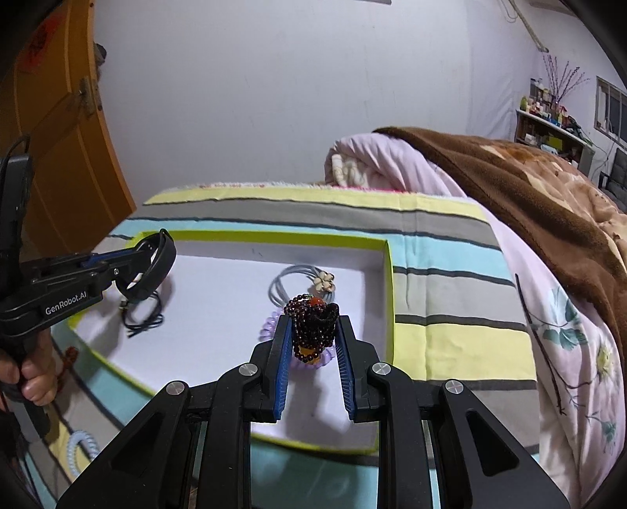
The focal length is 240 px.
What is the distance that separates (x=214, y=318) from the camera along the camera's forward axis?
178 millimetres

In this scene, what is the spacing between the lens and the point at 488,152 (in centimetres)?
41.6

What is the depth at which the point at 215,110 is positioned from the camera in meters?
0.91

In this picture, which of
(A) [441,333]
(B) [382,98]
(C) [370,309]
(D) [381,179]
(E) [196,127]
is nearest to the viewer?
(A) [441,333]

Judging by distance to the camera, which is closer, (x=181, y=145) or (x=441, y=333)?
(x=441, y=333)

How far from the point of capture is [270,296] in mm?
191

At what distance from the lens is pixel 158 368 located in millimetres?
143

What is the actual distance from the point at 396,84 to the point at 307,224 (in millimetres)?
1265

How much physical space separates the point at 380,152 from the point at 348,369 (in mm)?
492

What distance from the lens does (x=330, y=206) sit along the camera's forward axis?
11.30 inches

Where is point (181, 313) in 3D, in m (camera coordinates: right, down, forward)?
(-0.111, 0.044, 0.183)

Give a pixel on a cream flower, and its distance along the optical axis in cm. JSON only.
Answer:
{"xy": [324, 282], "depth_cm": 17.8}

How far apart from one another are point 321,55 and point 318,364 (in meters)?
1.26

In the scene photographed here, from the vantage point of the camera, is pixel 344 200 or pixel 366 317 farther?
pixel 344 200

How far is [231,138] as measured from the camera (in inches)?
40.50

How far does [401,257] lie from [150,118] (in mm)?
1288

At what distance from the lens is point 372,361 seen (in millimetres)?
83

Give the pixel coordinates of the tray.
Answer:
(386, 282)

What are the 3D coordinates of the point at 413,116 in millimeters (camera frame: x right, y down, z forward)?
(595, -852, 1121)
